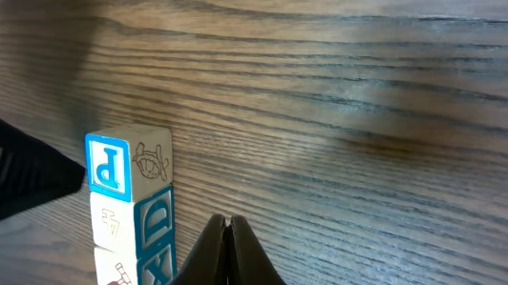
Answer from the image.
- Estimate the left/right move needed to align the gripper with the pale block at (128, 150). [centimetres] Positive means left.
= 4
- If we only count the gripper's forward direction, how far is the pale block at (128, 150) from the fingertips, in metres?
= 0.05
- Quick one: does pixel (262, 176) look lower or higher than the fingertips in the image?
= higher
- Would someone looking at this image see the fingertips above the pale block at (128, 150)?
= no
